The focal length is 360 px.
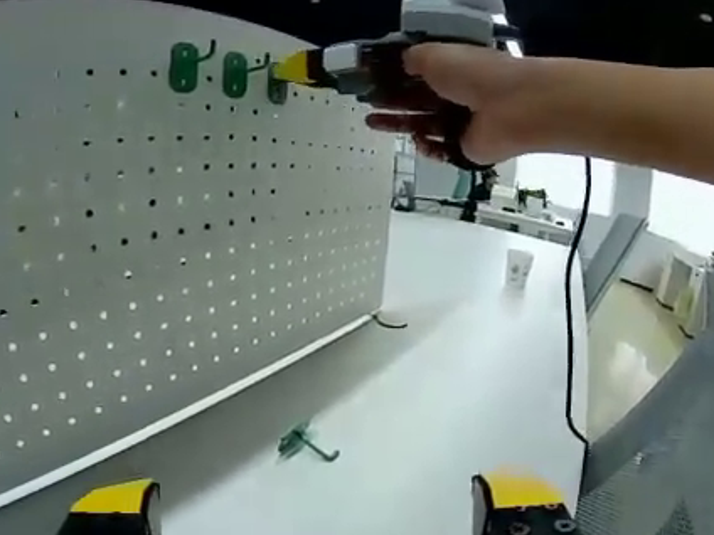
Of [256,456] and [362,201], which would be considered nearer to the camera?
[256,456]

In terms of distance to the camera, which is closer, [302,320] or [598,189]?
[302,320]

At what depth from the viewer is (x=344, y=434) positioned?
30.4 centimetres

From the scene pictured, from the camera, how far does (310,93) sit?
351 millimetres

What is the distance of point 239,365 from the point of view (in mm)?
348

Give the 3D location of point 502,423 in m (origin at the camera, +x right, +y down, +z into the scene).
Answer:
(0.160, 0.159, 0.332)

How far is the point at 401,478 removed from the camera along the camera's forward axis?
0.256 m

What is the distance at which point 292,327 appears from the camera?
40.8 centimetres

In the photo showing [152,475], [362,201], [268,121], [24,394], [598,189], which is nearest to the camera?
[24,394]

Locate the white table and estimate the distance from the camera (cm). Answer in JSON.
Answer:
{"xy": [443, 344], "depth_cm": 50.3}

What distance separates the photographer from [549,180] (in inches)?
192.89

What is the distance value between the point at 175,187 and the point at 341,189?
0.220m

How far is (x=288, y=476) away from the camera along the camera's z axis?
24.5cm

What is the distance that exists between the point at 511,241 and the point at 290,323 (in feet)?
4.624

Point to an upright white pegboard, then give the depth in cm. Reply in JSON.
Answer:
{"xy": [90, 243], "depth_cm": 19.7}

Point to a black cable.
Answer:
(571, 310)

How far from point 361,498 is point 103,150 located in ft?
1.052

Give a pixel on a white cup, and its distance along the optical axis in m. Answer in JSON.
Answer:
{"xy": [519, 266], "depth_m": 0.824}

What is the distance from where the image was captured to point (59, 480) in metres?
0.177

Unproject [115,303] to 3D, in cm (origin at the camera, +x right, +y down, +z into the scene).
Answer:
(-18.0, 2.2, 22.2)

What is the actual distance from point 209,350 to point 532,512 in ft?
1.000
